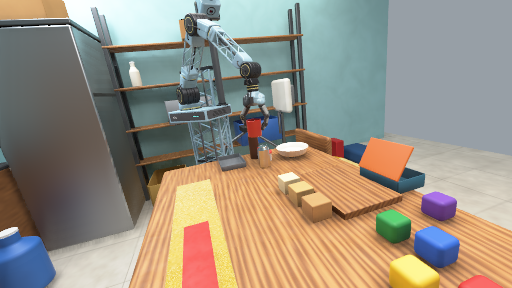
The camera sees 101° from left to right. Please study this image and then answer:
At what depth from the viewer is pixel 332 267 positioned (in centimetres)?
49.3

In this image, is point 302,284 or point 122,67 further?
point 122,67

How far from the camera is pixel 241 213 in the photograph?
75.3 cm

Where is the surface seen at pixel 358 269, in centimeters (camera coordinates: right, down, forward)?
(23.2, 28.4, 48.0)

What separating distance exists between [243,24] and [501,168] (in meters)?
3.38

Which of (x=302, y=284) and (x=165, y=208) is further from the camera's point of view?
(x=165, y=208)

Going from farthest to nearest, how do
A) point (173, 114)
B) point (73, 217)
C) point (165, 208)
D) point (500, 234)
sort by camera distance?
1. point (73, 217)
2. point (173, 114)
3. point (165, 208)
4. point (500, 234)

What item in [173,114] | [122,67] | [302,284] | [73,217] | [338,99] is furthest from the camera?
[338,99]

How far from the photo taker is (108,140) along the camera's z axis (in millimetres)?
1834

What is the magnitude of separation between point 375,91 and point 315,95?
1164 millimetres

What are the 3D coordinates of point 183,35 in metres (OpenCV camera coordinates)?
(-0.757, -1.133, 2.215)

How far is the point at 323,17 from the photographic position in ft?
10.01

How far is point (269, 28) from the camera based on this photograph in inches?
112.51

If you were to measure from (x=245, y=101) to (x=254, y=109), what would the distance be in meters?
1.85

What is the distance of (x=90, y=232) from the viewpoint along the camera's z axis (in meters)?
1.91

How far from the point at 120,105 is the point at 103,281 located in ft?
5.37

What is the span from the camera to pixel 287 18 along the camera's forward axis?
2.90 metres

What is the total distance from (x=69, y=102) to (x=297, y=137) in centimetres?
180.5

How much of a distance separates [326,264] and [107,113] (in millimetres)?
2159

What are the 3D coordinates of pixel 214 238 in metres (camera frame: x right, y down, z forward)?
(-0.124, 0.283, 0.635)

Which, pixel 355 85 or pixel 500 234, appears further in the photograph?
pixel 355 85

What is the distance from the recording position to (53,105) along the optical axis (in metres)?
1.64

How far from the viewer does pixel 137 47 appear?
2.25m
